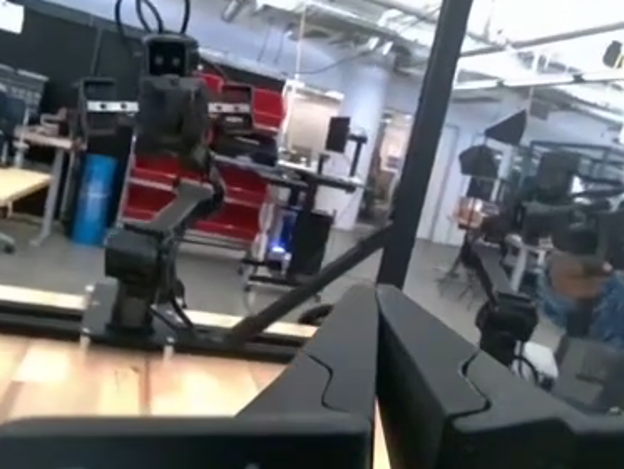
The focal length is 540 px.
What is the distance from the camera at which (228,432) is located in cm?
3.5

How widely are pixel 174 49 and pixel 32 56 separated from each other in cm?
423.0

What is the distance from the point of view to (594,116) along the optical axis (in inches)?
179.26

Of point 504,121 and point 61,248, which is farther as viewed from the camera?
point 504,121

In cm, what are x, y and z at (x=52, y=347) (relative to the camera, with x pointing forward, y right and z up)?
(69.6, -32.8, -14.3)

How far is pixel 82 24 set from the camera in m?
4.247

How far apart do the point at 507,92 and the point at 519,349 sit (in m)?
4.392

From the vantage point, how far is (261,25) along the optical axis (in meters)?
4.807

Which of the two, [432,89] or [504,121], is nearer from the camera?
[432,89]

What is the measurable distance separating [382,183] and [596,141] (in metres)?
1.877

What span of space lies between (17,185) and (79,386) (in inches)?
67.34

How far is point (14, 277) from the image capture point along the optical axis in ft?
10.857

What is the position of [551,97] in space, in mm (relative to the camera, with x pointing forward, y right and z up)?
(4690, 2119, 1207)

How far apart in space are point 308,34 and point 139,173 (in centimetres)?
196.5

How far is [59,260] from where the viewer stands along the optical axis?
12.614 feet

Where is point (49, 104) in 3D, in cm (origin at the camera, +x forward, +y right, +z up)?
(423.2, -204.7, 101.4)

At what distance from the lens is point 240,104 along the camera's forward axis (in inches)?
24.67

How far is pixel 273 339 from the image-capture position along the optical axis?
33.21 inches

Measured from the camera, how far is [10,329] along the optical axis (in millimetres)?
704

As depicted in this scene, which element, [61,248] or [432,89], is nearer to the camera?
[432,89]

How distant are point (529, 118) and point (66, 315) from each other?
15.608ft

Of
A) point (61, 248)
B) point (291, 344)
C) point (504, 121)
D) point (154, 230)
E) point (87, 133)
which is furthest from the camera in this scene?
point (504, 121)

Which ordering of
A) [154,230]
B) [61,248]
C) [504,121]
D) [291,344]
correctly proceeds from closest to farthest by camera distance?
[154,230], [291,344], [61,248], [504,121]
